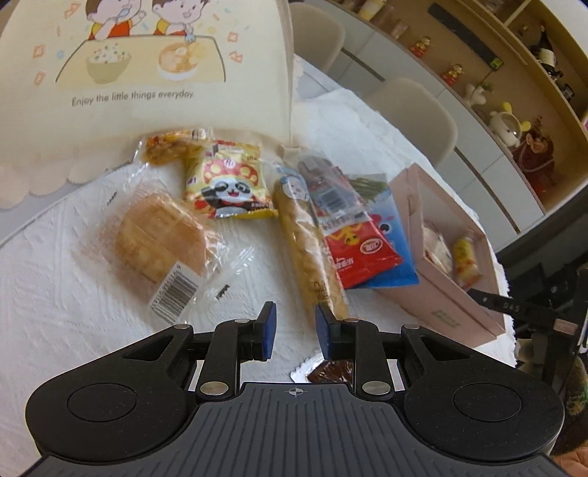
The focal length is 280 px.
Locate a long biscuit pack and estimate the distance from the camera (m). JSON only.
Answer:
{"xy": [310, 250], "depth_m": 0.222}

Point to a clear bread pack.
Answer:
(162, 242)

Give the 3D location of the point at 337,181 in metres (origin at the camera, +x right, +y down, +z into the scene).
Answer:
(0.045, -0.063, 0.282)

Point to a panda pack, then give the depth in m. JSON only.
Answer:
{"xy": [230, 184], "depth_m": 0.228}

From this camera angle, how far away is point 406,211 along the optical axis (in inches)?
12.18

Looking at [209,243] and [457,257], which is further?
[457,257]

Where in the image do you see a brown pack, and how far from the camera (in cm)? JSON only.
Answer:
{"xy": [330, 372], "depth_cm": 20.1}

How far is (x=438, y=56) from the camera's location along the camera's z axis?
1060 mm

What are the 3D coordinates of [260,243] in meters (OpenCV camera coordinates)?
(-0.030, 0.002, 0.240)

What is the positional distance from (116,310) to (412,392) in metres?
0.175

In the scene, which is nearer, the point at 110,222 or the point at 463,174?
the point at 110,222

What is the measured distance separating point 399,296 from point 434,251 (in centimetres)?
12.4

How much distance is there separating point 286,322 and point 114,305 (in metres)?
0.131

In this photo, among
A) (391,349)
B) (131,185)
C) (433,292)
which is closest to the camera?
(391,349)

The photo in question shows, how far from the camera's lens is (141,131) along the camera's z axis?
21.0 cm

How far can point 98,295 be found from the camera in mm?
147

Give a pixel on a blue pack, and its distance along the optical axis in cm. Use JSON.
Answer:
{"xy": [393, 272], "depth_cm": 23.8}

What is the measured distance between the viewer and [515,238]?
113.4cm

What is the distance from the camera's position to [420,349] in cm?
7.3

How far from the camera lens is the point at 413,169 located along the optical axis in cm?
35.6

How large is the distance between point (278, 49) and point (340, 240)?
21.9 centimetres

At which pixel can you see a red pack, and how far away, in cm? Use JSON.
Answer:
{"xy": [352, 239], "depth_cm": 25.0}

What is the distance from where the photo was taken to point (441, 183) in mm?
600
